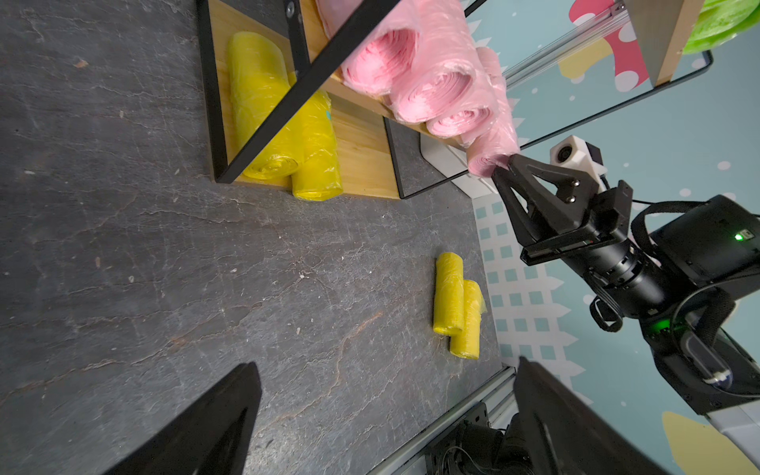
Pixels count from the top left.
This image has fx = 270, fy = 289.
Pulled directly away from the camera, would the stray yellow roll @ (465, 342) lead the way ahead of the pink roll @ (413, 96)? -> yes
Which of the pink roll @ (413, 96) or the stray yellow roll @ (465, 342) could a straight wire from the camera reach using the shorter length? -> the pink roll
